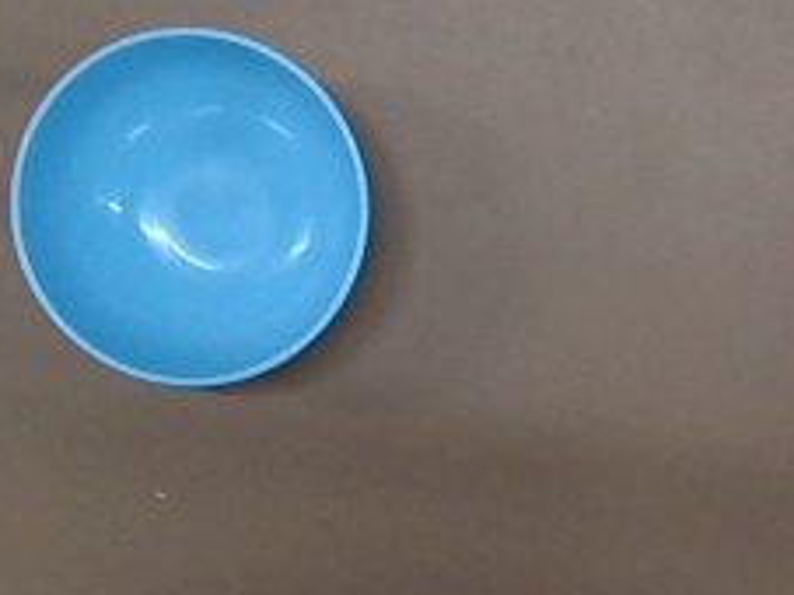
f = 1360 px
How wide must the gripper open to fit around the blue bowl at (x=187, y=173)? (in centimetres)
Best guess: 14 cm.
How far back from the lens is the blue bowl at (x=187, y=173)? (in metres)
Approximately 0.54 m.
